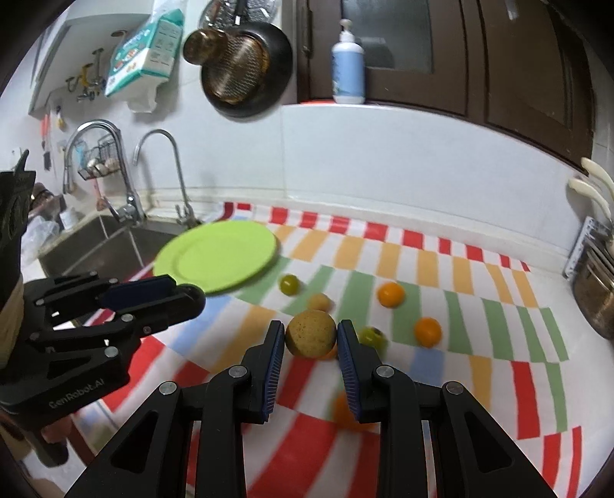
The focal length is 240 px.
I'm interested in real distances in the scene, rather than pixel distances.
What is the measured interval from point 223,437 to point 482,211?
510mm

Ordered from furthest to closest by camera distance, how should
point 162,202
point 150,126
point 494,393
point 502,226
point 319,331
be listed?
point 162,202 > point 150,126 > point 502,226 > point 494,393 > point 319,331

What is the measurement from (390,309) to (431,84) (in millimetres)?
439

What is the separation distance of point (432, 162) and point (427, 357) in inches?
13.13

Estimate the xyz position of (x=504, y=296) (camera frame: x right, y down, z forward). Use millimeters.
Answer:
(321, 54, 293)

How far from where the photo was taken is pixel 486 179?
0.334 m

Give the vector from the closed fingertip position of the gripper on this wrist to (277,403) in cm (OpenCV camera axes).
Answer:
(-3.2, 9.5, 6.3)

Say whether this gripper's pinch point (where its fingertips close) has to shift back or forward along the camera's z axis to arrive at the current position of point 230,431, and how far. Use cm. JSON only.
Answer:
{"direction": "back", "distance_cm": 7.8}

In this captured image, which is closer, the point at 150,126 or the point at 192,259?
the point at 192,259

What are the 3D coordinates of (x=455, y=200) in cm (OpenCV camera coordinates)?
(27.9, -12.1, 38.4)

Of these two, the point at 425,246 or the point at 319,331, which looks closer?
the point at 319,331

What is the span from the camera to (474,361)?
21.1 cm

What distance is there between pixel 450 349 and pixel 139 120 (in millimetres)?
941

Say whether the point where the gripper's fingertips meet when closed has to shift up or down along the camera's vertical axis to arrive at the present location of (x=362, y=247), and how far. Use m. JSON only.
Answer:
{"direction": "up", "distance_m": 0.066}

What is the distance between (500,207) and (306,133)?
41.7 centimetres

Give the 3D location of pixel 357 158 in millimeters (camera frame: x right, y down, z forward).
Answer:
(89, -199, 411)

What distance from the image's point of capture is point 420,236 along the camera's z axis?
424 millimetres

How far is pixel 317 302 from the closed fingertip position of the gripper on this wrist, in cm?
15.0

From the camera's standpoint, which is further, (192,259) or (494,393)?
(192,259)

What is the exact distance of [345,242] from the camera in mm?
430

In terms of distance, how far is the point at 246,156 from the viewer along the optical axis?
0.481 m

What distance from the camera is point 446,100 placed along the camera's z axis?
32.9cm

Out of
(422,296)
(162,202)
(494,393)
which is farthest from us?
(162,202)

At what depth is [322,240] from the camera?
0.435 m

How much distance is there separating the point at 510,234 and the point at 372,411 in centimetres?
51.0

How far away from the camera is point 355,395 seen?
0.073m

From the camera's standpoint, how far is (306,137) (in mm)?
417
